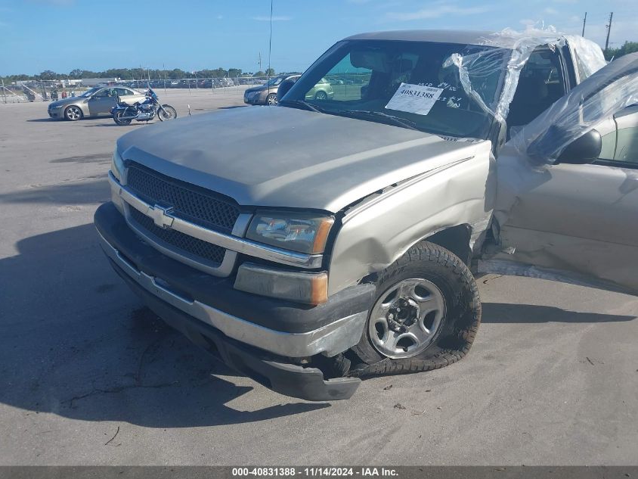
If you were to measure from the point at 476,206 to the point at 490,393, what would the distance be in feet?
3.81

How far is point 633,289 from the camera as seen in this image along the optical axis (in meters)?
3.61

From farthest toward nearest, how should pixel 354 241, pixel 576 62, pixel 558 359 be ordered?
1. pixel 576 62
2. pixel 558 359
3. pixel 354 241

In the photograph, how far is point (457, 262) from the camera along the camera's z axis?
10.8ft

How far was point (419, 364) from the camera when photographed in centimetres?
346

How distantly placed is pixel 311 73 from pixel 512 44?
172cm

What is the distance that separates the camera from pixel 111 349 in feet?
12.1

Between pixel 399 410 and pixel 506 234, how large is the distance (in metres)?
1.41

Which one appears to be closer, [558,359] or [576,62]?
[558,359]

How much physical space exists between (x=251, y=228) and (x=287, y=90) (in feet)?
9.67

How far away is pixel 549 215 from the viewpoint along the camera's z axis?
352cm

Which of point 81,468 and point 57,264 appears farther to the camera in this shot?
point 57,264

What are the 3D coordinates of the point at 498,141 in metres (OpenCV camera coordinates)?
(1.21, -0.66, 3.66)

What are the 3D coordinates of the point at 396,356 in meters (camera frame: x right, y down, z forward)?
(0.48, 0.72, 3.36)

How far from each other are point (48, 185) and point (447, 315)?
7323 mm

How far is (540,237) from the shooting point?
3628mm

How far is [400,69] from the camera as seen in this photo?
14.1 ft

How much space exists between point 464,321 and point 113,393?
7.24 feet

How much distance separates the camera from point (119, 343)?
148 inches

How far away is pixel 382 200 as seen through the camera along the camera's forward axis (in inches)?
108

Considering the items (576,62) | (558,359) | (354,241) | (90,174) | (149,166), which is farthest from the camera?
(90,174)

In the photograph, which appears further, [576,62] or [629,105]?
[576,62]

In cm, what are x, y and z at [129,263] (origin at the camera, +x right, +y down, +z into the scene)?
(-114, 15, 328)
